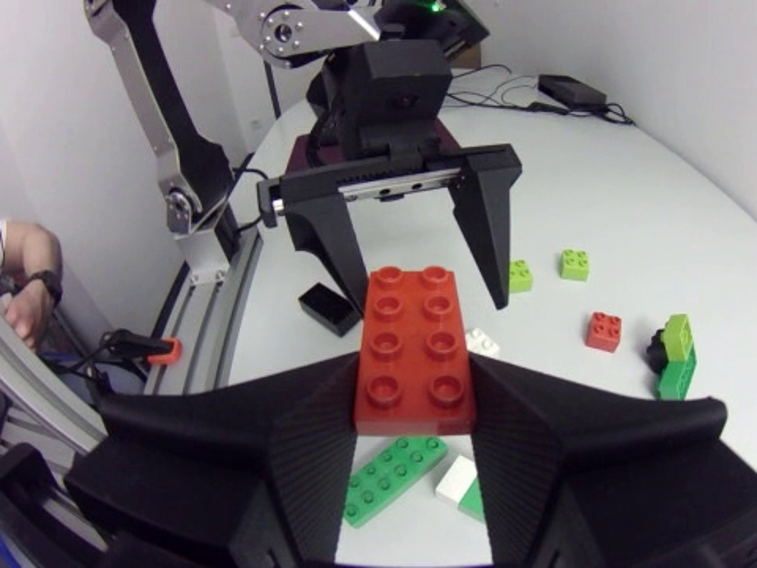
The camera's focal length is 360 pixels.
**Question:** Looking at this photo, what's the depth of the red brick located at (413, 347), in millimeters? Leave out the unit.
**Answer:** 103

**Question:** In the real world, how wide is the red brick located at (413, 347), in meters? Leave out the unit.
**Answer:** 0.031

